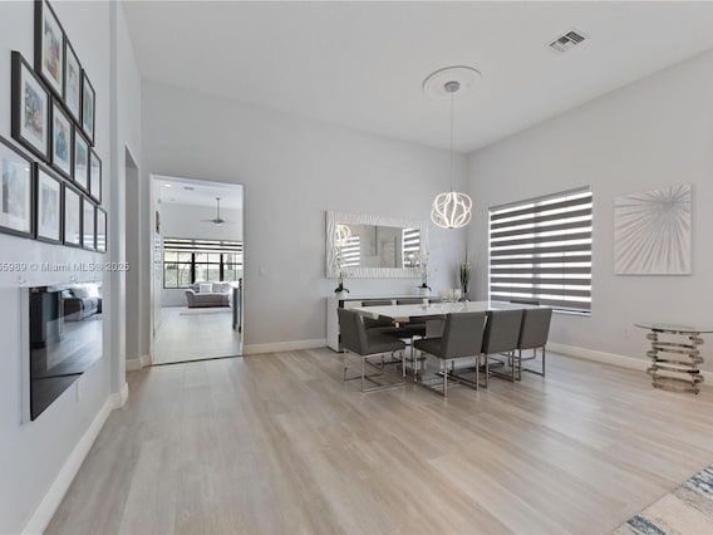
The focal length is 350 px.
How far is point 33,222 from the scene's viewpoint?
1510 millimetres

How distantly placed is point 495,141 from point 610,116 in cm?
185

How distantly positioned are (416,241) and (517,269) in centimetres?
169

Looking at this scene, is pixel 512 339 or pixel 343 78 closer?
pixel 512 339

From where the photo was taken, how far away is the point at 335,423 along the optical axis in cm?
260

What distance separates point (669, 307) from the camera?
145 inches

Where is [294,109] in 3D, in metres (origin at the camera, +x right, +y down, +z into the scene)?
(-0.85, -2.19, 4.94)

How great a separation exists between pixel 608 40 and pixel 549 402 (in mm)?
3447

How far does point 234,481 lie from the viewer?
190cm

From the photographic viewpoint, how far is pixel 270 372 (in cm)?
394

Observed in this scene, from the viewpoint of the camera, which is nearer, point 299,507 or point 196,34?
point 299,507

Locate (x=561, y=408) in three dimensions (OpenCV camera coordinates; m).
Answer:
(1.69, 1.16, 2.82)

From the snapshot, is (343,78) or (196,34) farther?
(343,78)

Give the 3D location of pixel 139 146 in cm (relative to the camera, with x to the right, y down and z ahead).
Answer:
(-250, -141, 420)

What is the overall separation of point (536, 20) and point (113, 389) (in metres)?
4.73

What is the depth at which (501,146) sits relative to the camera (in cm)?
579

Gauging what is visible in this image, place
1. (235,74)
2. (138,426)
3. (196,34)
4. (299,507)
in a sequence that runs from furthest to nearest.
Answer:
(235,74)
(196,34)
(138,426)
(299,507)

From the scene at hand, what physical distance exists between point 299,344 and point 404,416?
261cm

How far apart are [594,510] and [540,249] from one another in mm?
4161

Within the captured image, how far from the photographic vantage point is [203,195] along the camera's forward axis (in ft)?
32.0

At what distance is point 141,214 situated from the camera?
415cm

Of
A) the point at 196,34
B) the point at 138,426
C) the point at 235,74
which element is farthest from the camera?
the point at 235,74

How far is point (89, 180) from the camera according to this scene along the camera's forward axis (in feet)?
7.38
